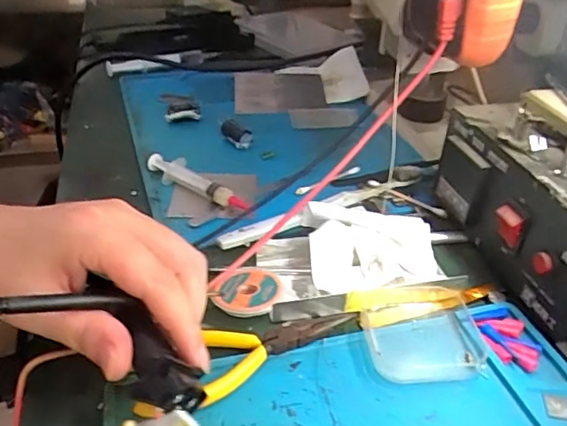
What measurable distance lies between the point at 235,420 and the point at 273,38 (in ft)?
1.91

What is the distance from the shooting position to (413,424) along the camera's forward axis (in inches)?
10.49

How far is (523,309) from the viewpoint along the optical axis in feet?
1.07

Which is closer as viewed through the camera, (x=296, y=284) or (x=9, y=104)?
(x=296, y=284)

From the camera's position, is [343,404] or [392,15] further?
[392,15]

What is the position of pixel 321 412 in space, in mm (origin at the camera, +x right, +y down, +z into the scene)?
(19, 101, 270)

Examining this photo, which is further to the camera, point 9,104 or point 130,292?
point 9,104

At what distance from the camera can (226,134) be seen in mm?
509

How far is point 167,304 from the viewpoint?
25.1cm

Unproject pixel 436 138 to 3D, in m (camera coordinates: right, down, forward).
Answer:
(0.143, -0.070, 0.506)

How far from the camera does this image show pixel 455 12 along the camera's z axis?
30.1cm

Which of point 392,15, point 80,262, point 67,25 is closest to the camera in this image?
point 80,262

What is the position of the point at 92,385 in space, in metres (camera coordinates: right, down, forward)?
(-0.099, 0.090, 0.279)

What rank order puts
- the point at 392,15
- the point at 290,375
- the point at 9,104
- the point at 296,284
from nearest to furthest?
the point at 290,375
the point at 296,284
the point at 392,15
the point at 9,104

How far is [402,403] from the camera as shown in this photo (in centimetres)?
27.7

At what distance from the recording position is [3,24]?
1203 millimetres

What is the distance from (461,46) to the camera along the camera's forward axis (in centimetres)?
30.8

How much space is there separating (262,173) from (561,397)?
0.32 m

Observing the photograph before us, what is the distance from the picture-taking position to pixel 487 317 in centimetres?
32.4

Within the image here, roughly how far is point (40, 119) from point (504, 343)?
971 millimetres

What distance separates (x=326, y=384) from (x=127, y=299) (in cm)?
11.3

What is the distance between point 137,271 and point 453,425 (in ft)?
0.57

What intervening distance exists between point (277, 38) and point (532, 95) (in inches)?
17.78
